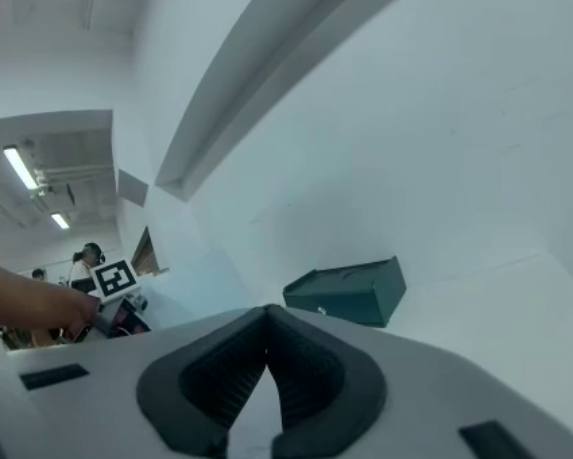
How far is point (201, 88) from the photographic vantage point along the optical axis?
51.0cm

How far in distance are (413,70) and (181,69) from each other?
732 mm

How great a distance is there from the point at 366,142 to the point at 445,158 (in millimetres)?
164

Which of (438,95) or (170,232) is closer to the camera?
(438,95)

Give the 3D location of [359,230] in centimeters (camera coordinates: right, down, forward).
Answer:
(17.2, 0.3, 47.4)

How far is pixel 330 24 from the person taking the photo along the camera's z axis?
352 mm

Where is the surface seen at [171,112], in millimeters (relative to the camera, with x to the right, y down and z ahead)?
(-455, -463, 661)

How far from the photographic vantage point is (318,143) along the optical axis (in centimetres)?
48.0

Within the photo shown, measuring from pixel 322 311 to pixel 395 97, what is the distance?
1.491 ft

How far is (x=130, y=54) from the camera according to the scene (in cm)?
104.1

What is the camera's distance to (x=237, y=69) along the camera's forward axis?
494mm

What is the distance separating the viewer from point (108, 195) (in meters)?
3.61

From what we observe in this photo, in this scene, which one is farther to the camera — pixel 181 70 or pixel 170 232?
pixel 170 232

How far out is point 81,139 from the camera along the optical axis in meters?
2.03

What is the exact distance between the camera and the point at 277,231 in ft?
2.16

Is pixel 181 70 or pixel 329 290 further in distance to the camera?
pixel 181 70

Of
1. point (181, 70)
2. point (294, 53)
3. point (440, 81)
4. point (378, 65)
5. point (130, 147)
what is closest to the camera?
point (440, 81)

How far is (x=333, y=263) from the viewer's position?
54.5 centimetres

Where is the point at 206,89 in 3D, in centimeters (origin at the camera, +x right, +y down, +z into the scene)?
(-24.6, -43.9, 52.6)

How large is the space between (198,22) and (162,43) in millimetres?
420

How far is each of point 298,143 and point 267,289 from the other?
0.54 metres

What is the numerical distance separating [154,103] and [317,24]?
876mm

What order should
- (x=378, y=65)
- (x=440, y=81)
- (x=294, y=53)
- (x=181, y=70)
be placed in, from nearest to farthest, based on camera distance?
1. (x=440, y=81)
2. (x=378, y=65)
3. (x=294, y=53)
4. (x=181, y=70)
